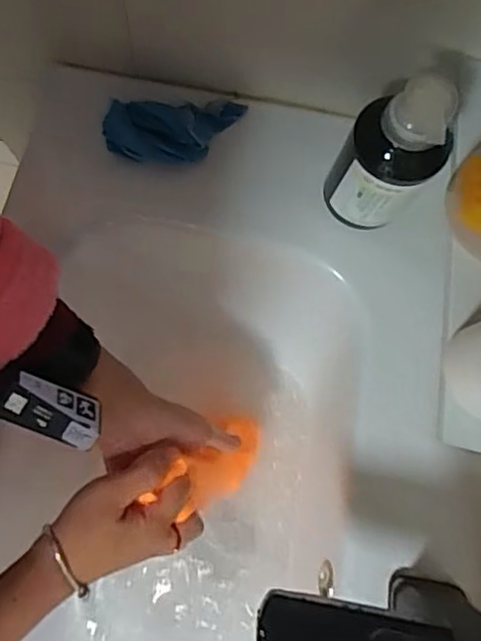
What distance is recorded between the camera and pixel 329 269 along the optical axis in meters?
0.546

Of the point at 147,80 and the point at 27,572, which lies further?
the point at 147,80

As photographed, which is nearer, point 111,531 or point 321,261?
point 111,531

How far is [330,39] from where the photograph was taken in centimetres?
49.4

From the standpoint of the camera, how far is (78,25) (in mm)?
492

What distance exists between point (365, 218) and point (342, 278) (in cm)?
5.9

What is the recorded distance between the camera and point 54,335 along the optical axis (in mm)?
423

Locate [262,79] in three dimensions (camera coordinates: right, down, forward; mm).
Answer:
(23, -233, 541)

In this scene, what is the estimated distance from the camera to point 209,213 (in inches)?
21.63

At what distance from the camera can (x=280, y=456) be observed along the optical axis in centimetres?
64.0

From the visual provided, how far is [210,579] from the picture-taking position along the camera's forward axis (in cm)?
61.1

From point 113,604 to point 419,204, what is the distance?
17.65 inches

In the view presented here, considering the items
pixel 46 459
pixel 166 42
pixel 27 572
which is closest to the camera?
pixel 27 572

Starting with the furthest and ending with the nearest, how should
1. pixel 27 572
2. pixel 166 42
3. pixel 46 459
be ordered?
pixel 46 459, pixel 166 42, pixel 27 572

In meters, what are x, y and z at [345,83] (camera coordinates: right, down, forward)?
(0.100, -0.224, 0.536)

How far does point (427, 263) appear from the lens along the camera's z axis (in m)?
0.516

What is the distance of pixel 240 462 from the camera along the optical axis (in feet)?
1.980

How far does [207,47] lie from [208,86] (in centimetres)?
4.9

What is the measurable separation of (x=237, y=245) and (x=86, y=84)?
22.1cm

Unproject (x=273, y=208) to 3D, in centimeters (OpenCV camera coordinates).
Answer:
(3.1, -10.8, 55.1)

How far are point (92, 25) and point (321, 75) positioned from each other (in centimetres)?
21.9

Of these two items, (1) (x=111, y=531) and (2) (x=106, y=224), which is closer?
(1) (x=111, y=531)

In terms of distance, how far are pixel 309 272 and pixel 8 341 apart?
27.7 cm
